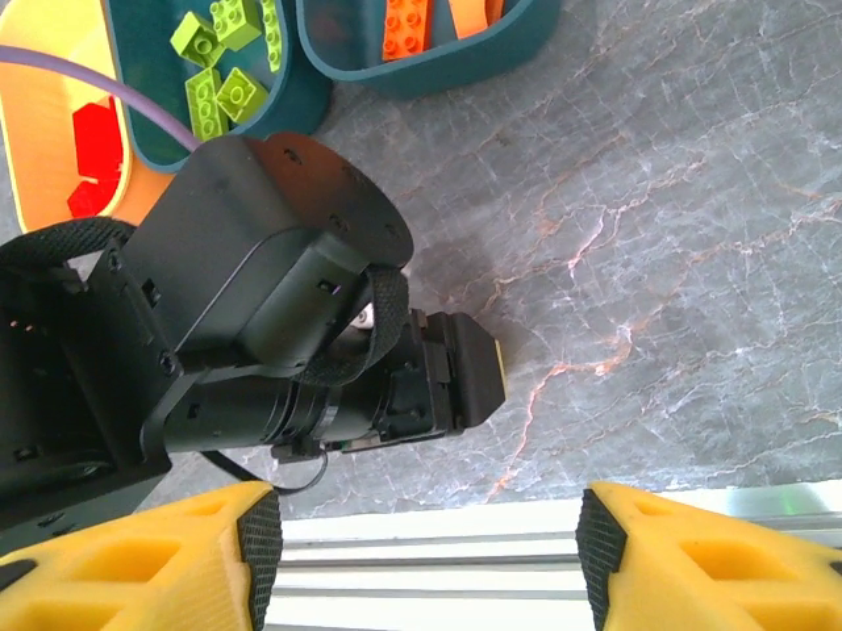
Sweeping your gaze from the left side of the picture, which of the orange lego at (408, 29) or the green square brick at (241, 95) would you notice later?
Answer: The orange lego
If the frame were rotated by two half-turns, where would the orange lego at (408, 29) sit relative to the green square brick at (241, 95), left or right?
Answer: Right
